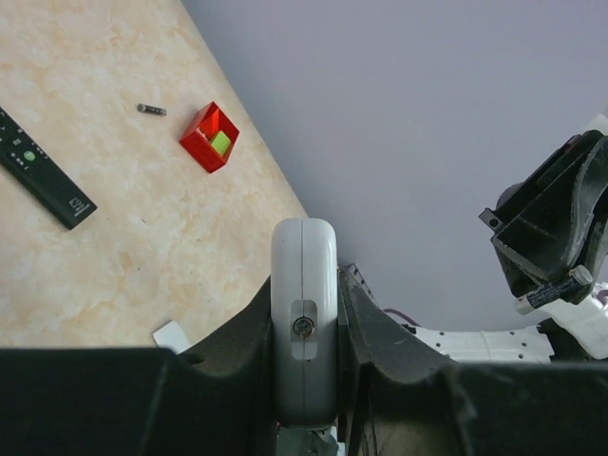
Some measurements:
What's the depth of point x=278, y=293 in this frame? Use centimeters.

10.2 centimeters.

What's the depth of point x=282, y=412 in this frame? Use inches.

3.8 inches.

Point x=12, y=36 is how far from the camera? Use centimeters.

42.1 centimeters.

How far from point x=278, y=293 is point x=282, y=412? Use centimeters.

2.8 centimeters.

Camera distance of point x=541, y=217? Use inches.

10.7 inches.

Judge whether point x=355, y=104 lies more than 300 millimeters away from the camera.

Yes.

